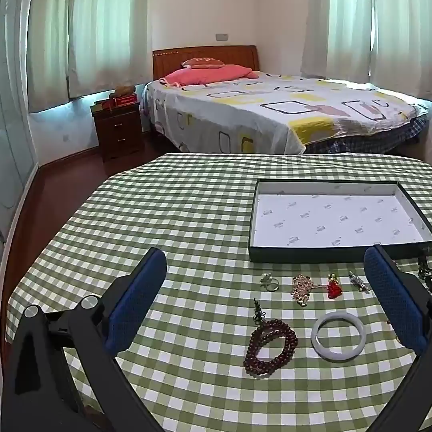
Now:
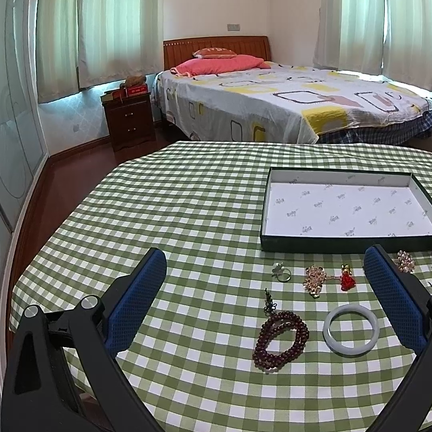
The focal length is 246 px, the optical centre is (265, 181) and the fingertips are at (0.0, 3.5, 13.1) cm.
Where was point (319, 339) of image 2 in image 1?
[307, 346]
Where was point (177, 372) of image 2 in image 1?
[171, 379]
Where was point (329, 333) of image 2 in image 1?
[317, 340]
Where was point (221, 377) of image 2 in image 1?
[214, 383]
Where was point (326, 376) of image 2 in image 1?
[315, 380]
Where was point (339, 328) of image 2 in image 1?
[326, 334]
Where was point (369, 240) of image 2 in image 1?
[355, 249]
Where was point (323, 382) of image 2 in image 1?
[313, 387]
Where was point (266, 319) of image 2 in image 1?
[256, 327]
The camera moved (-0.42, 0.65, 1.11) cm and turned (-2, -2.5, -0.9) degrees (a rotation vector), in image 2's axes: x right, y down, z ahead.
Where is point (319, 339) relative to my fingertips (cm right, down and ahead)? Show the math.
In image 1: (307, 346)
Lens distortion: too large to triangulate
Depth by eye ≈ 23.5 cm
Right of the camera ≈ 6.1 cm
Down from the camera ≈ 18.2 cm
Offset = (right, down, depth) - fingertips = (6.1, 18.2, 23.5) - (0.0, 3.5, 13.1) = (6.1, 14.7, 10.4) cm
Would the fingertips close on that exact spot? no
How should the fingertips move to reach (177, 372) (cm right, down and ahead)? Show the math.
In image 1: (171, 379)
Lens distortion: too large to triangulate
Depth by eye ≈ 19.3 cm
Right of the camera ≈ -9.6 cm
Down from the camera ≈ 20.6 cm
Offset = (right, down, depth) - fingertips = (-9.6, 20.6, 19.3) - (0.0, 3.5, 13.1) = (-9.6, 17.1, 6.2) cm
Would the fingertips close on that exact spot? no
